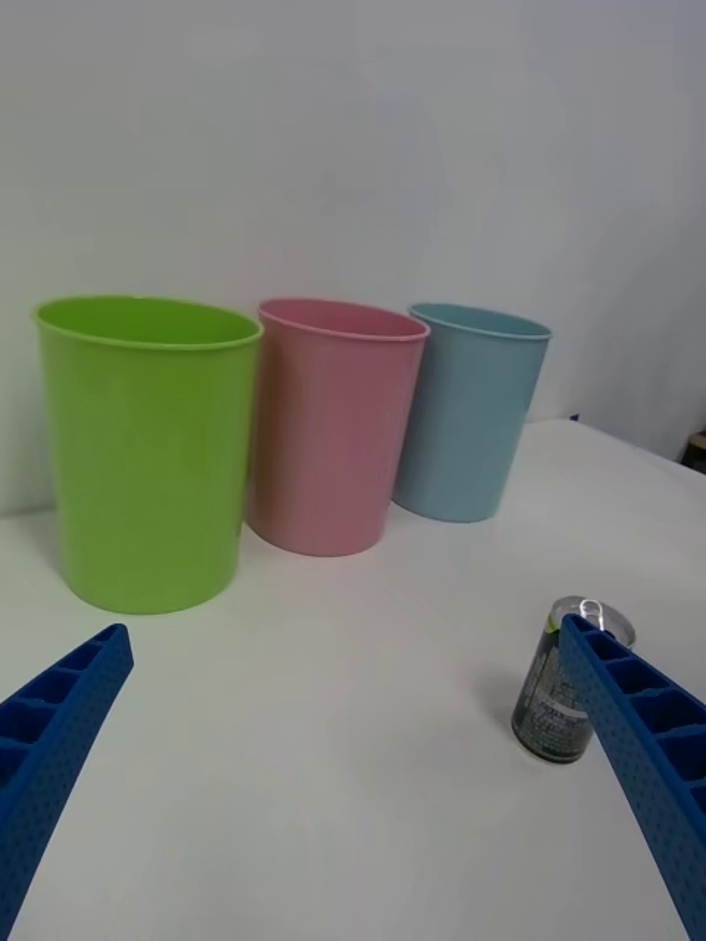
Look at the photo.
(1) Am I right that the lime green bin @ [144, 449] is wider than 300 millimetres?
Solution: No
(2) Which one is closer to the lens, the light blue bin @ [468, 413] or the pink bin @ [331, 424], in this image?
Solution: The pink bin
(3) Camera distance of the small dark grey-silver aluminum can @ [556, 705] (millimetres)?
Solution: Approx. 352 millimetres
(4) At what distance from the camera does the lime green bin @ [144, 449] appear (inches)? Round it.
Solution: Approx. 15 inches
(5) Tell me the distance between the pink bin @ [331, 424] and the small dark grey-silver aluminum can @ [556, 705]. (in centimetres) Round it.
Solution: Approx. 27 centimetres
